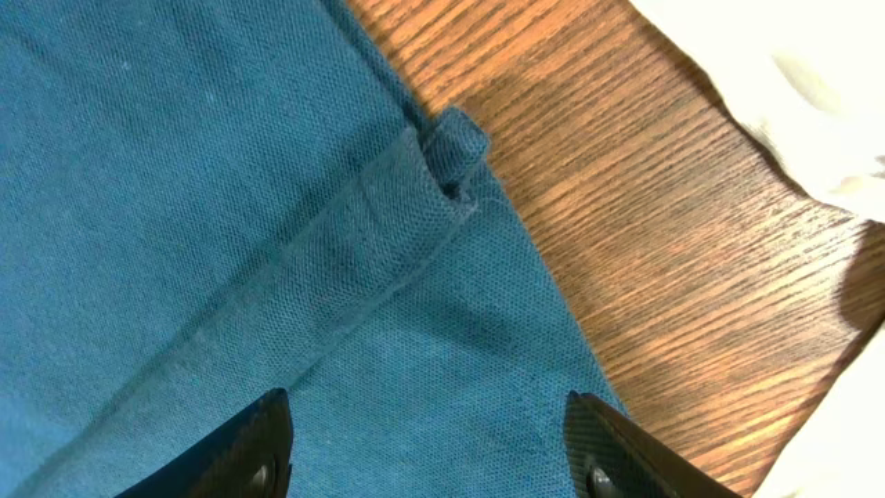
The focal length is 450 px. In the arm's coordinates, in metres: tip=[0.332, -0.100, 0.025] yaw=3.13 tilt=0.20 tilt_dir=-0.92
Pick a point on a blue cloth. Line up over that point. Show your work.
Blue cloth: at (266, 240)
Spot straight below the gripper: (452, 343)
Gap right in the image ~ -0.055 m
Gap up in the image ~ 0.026 m
Image right, in the arm's axes = (cos(yaw), sin(yaw)) = (cos(3.13), sin(3.13)) = (-1.000, 0.012)
Image up, in the arm's axes = (-sin(yaw), cos(yaw)) = (-0.012, -1.000)
Move = gap right * image right + gap up * image up = -0.055 * (-1.000, 0.012) + 0.026 * (-0.012, -1.000) = (0.055, -0.027) m
Goal = tip + move = (0.332, -0.100) + (0.055, -0.027) = (0.387, -0.127) m
Length of the move = sqrt(0.055**2 + (-0.027)**2) = 0.061 m
Lined up already (within 0.02 m)? 0.061 >= 0.02, so no
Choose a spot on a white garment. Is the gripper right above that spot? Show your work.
White garment: at (788, 54)
Spot straight below the gripper: (452, 343)
Gap right in the image ~ 0.070 m
Gap up in the image ~ 0.074 m
Image right, in the arm's axes = (cos(yaw), sin(yaw)) = (cos(3.13), sin(3.13)) = (-1.000, 0.012)
Image up, in the arm's axes = (-sin(yaw), cos(yaw)) = (-0.012, -1.000)
Move = gap right * image right + gap up * image up = 0.070 * (-1.000, 0.012) + 0.074 * (-0.012, -1.000) = (-0.071, -0.073) m
Goal = tip + move = (0.332, -0.100) + (-0.071, -0.073) = (0.261, -0.173) m
Length of the move = sqrt((-0.071)**2 + (-0.073)**2) = 0.102 m
Lined up (within 0.02 m)? 0.102 >= 0.02, so no
